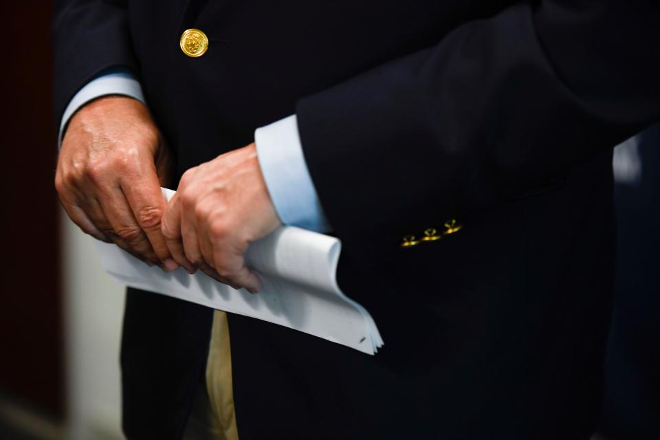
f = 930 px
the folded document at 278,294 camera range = 69.9 cm.
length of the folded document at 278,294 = 19.9 cm.
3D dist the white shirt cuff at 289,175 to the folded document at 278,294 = 10.1 cm.
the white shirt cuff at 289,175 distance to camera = 64.9 cm.
